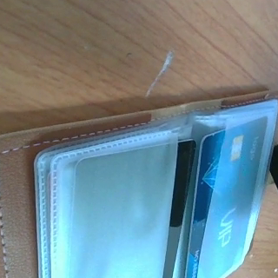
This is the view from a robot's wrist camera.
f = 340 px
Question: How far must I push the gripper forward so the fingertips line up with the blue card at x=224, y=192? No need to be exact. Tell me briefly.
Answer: Around 7 cm forward.

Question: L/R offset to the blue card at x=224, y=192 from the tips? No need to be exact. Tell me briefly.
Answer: About 4 cm right, I think.

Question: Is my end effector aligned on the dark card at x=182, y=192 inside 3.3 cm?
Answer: yep

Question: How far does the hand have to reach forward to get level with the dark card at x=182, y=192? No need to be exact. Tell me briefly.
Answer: 5 cm from the fingertips.

